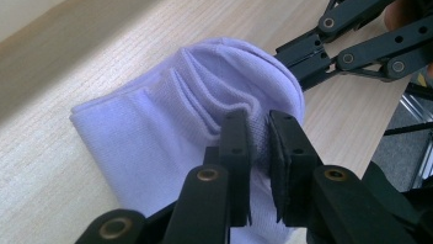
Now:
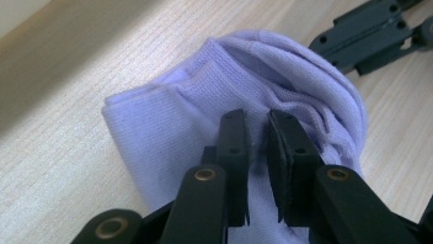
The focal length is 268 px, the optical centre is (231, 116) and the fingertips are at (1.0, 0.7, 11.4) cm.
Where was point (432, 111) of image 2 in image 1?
[358, 118]
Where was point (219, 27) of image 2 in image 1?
[191, 37]
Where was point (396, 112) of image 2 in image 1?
[329, 119]
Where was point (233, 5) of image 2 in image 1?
[202, 20]
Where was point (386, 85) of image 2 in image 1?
[319, 99]
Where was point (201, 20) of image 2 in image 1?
[176, 31]
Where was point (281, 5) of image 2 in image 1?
[241, 21]
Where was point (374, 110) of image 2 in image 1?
[310, 118]
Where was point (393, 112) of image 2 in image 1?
[326, 119]
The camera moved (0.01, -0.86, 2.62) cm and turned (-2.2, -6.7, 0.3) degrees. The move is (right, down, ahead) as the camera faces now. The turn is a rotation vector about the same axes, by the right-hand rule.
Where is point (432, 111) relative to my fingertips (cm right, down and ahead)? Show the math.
Same point in image 1: (358, 118)
Lens distortion: too large to triangulate
Depth by eye ≈ 15.4 cm
Right of the camera ≈ 11.7 cm
Down from the camera ≈ -0.3 cm
From the fingertips = (right, down, depth) − fingertips = (11.7, -0.3, 15.4) − (1.0, 0.7, 11.4) = (10.7, -1.0, 4.0) cm
Between the fingers? no
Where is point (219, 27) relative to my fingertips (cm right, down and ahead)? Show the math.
Same point in image 1: (191, 37)
Lens distortion: small
Corrected for the turn = (191, 37) rotated by (2.2, 6.7, -0.3) degrees = (222, 27)
Disparity in x = 222 − 219 = 3 px, too small to triangulate
Depth by eye ≈ 12.5 cm
Right of the camera = (x − centre x) × depth / focal length = (219 − 231) × 12.5 / 268 = -0.6 cm
Down from the camera = (y − centre y) × depth / focal length = (27 − 116) × 12.5 / 268 = -4.2 cm
From the fingertips = (right, down, depth) − fingertips = (-0.6, -4.2, 12.5) − (1.0, 0.7, 11.4) = (-1.6, -4.9, 1.1) cm
Between the fingers? no
